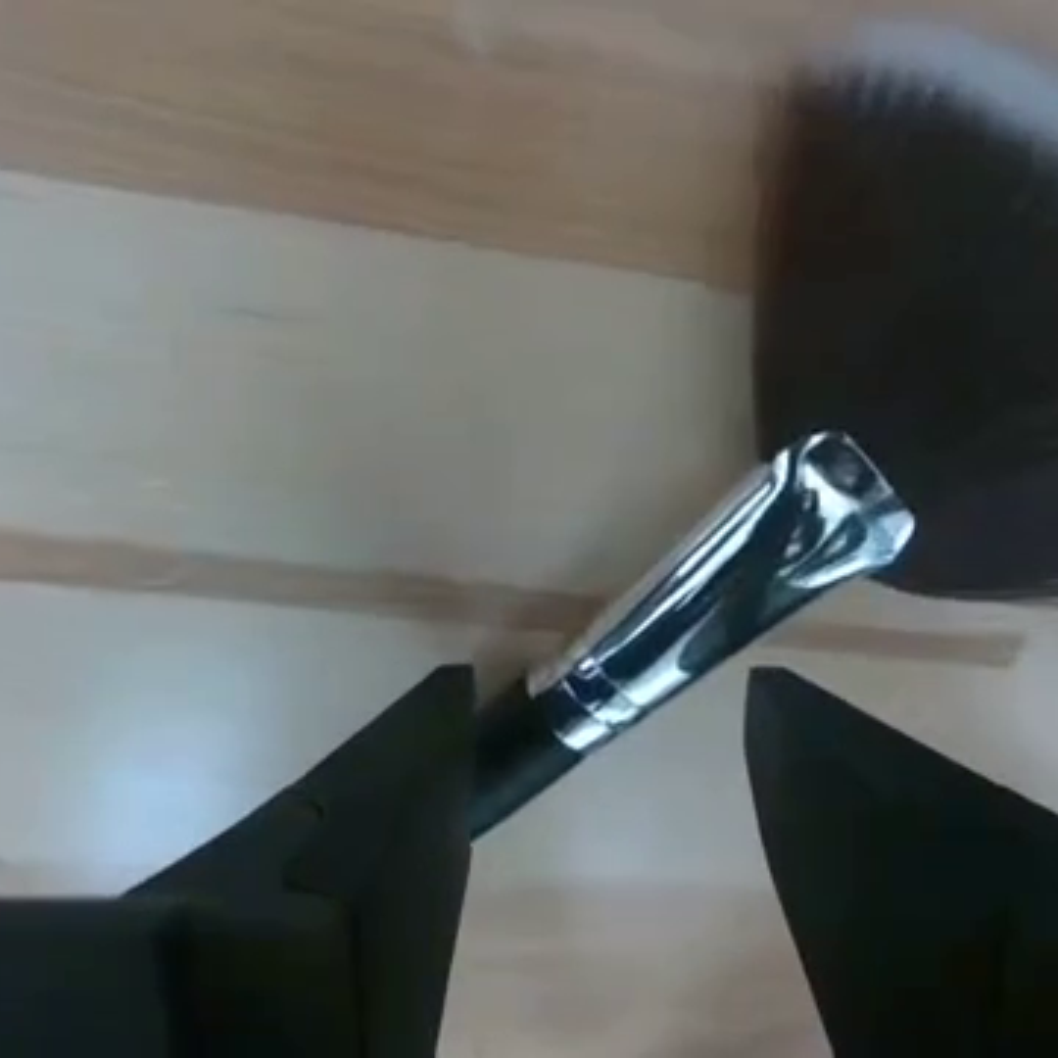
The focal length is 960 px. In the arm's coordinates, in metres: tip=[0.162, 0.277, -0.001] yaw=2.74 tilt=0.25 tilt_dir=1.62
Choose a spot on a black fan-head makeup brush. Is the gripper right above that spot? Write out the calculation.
Black fan-head makeup brush: pixel (988, 351)
Spot straight below the gripper: (606, 674)
Offset right in the picture ≈ 0.041 m
Offset up in the picture ≈ 0.036 m
Picture right, in the arm's axes = (cos(yaw), sin(yaw)) = (cos(2.74), sin(2.74)) = (-0.920, 0.391)
Picture up, in the arm's axes = (-sin(yaw), cos(yaw)) = (-0.391, -0.920)
Move = offset right × picture right + offset up × picture up = 0.041 × (-0.920, 0.391) + 0.036 × (-0.391, -0.920) = (-0.052, -0.017) m
New position = tip + move = (0.162, 0.277) + (-0.052, -0.017) = (0.110, 0.260) m
Distance to move = √((-0.052)² + (-0.017)²) = 0.055 m
Lined up (within 0.02 m)? 0.055 ≥ 0.02, so no
